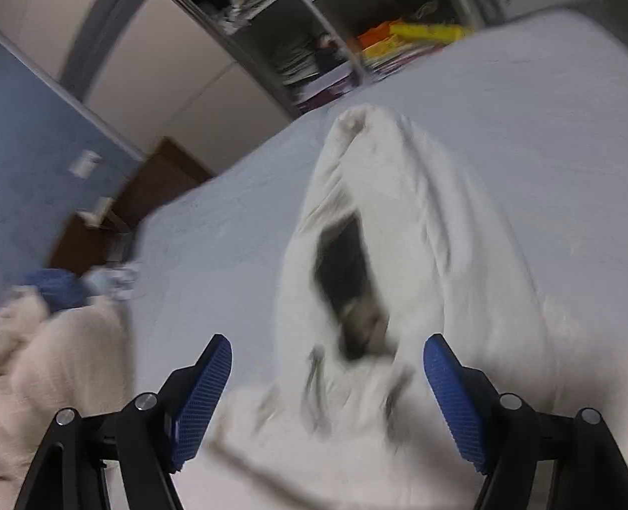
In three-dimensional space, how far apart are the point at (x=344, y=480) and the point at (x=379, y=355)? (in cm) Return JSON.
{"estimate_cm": 12.0}
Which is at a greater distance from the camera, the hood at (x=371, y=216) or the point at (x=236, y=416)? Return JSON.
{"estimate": "point at (x=236, y=416)"}
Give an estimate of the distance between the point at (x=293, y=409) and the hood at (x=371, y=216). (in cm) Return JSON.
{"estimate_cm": 19.1}
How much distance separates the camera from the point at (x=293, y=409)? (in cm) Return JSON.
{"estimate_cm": 26.8}
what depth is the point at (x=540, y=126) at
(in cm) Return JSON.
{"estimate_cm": 27.7}
